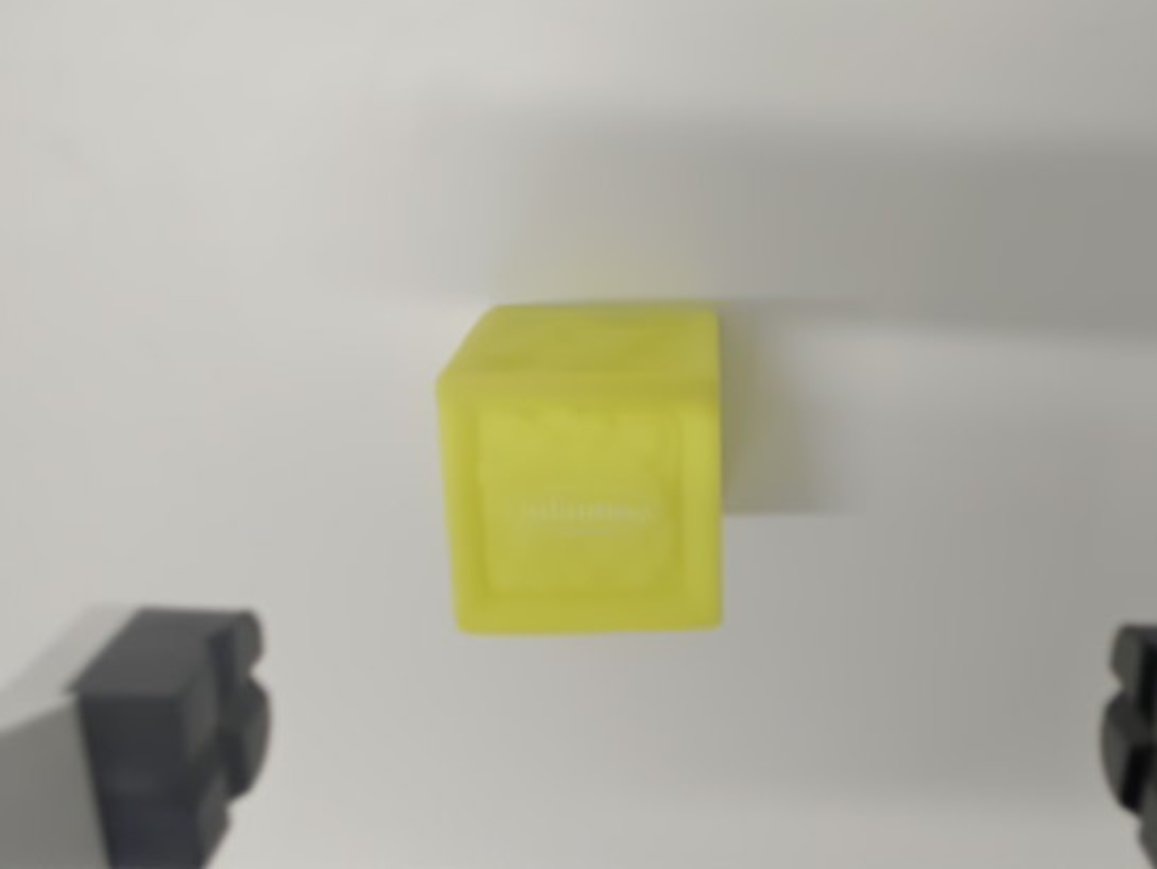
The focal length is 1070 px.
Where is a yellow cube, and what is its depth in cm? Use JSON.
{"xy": [578, 411], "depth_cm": 20.1}
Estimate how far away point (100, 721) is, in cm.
8.8
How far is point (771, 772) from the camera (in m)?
0.280
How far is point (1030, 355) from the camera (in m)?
0.252
